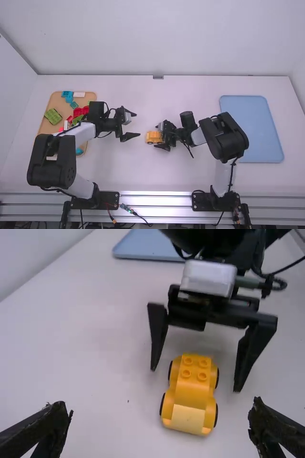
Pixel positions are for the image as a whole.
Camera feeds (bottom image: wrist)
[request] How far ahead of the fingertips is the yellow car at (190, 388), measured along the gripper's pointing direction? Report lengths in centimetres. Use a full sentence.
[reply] The gripper's remaining advance to be level with the yellow car at (190, 388) is 7.8 cm.
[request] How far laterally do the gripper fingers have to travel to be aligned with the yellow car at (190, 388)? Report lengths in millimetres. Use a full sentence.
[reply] The side offset from the fingertips to the yellow car at (190, 388) works out to 34 mm to the right.
